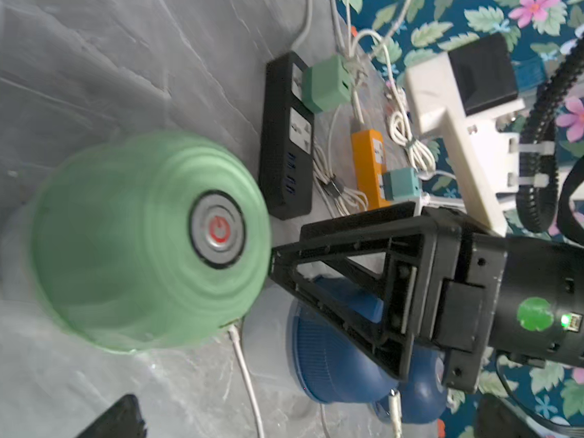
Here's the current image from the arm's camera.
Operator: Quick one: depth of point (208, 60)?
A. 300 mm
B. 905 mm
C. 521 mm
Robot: A.
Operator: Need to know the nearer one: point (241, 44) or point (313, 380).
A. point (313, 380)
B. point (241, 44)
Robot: A.
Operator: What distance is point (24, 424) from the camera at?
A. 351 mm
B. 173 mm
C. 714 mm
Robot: B.
